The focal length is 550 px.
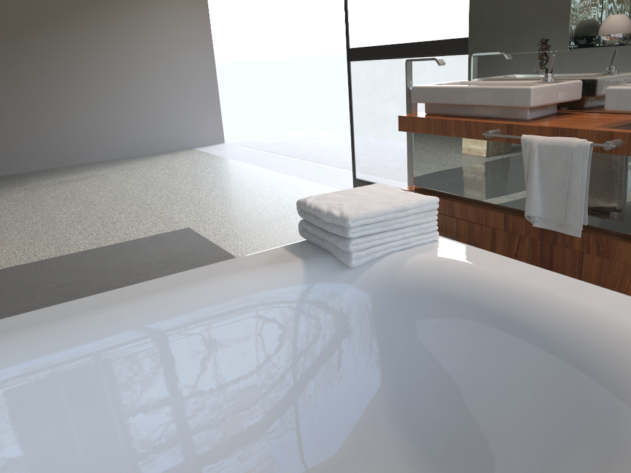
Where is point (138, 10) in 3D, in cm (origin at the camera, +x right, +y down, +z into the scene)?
(-214, -267, 662)

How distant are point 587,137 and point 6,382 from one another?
2.00 metres

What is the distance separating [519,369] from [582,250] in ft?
3.85

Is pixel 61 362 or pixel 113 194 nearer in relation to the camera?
pixel 61 362

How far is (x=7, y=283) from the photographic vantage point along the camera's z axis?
291cm

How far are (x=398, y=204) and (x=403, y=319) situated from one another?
312 millimetres

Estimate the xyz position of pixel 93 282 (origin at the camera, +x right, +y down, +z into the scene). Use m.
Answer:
(-1.16, 0.27, 2.84)

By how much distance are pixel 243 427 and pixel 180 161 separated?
17.7 feet

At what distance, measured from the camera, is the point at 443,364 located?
4.43ft

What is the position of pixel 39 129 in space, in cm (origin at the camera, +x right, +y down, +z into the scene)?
(-320, -118, 634)

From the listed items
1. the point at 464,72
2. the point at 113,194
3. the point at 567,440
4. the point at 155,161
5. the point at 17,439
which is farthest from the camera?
the point at 155,161

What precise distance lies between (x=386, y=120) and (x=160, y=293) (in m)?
5.34

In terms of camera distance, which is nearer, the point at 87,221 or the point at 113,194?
the point at 87,221

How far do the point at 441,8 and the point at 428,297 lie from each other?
487 centimetres

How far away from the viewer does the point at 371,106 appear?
6609 mm

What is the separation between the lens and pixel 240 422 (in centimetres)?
133

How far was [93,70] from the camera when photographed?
6.51m

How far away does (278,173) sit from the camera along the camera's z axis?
17.3 feet

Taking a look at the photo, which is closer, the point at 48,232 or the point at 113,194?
the point at 48,232

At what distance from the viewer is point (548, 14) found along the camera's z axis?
8.35 ft

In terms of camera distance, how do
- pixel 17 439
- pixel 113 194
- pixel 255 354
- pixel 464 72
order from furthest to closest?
1. pixel 464 72
2. pixel 113 194
3. pixel 255 354
4. pixel 17 439

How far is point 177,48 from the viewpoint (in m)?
6.96

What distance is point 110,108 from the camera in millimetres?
6697
